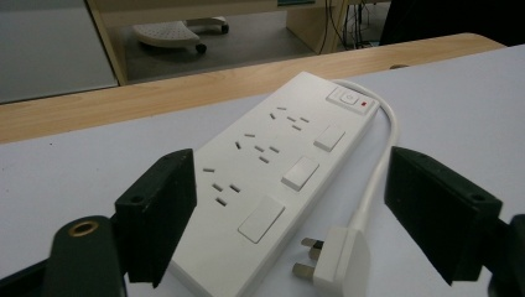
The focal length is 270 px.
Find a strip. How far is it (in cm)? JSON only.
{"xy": [273, 170], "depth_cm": 18.4}
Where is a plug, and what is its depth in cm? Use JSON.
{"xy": [334, 262], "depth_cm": 13.1}
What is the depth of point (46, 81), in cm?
111.1
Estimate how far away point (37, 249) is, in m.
0.16
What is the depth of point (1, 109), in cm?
28.1
